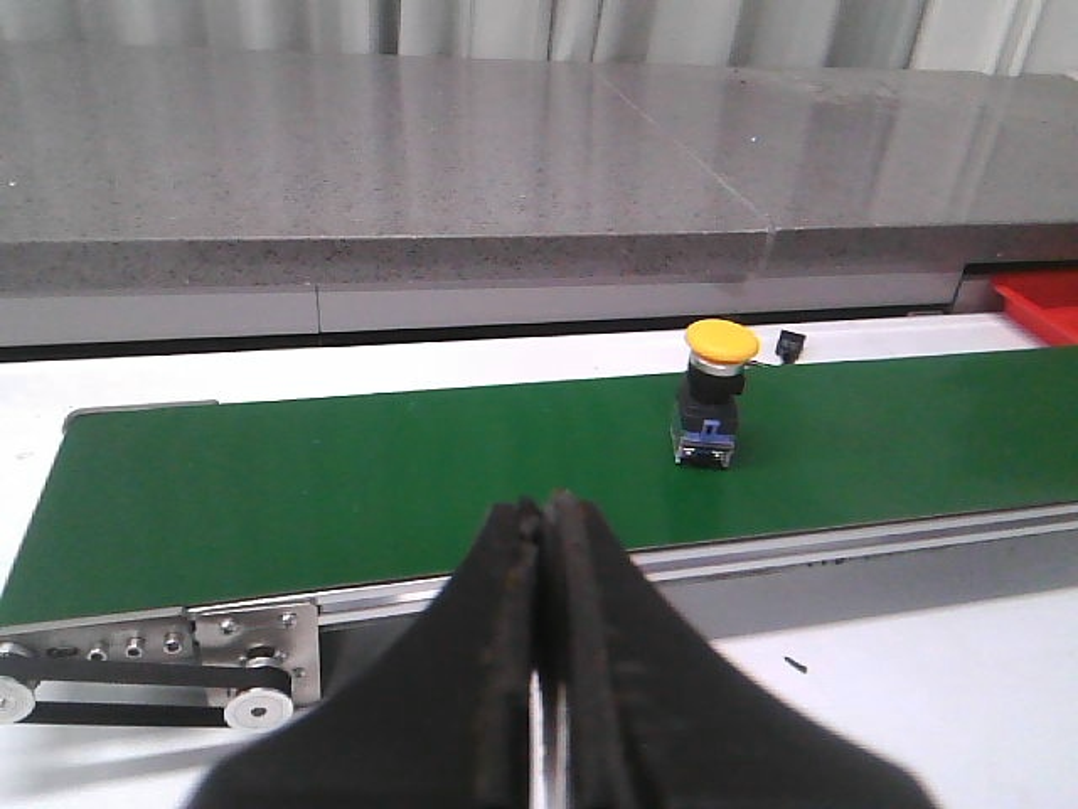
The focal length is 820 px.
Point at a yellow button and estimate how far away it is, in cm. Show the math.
Pixel: (716, 341)
Endpoints: (688, 341), (758, 341)
Apparent size = 758 - 688 = 70 px
True size ~ 3.7 cm
Depth = focal length * true size / apparent size = 820 * 3.7 / 70 = 43.3 cm
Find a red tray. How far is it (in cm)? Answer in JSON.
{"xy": [1038, 299], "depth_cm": 79.7}
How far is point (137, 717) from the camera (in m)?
0.343
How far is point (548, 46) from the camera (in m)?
1.200
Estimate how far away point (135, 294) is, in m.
0.611
